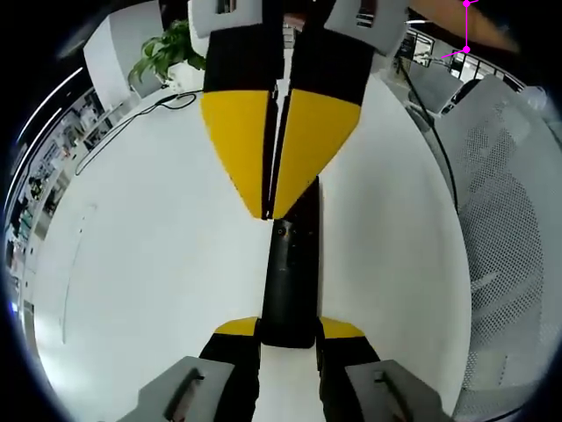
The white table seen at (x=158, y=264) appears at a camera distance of 14.9 centimeters.
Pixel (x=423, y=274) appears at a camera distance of 13.3 centimeters.
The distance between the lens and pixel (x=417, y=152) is 21.4 centimeters.
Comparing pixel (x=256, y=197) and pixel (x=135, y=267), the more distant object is pixel (x=135, y=267).
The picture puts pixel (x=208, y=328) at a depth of 12.2 centimeters.
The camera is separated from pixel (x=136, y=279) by 14.1 centimeters.
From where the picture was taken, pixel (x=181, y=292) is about 13.6 centimeters away.
